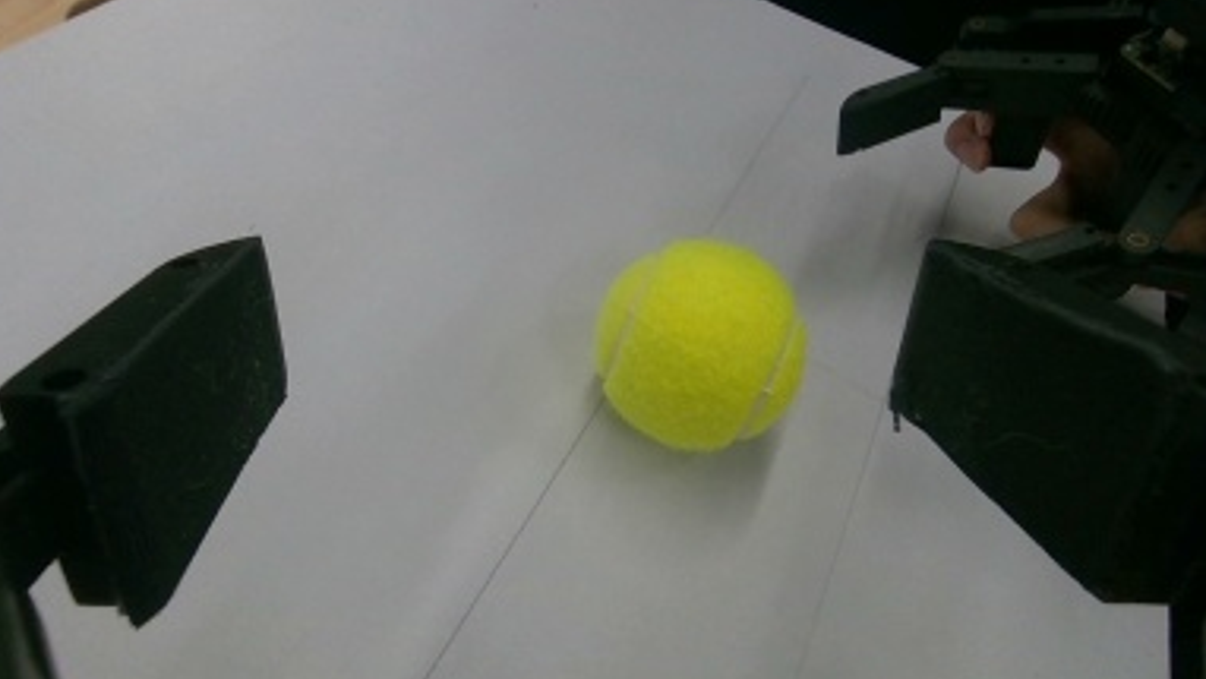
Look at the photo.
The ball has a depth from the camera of 19.3 centimeters.
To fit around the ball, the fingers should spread 6.3 centimeters.
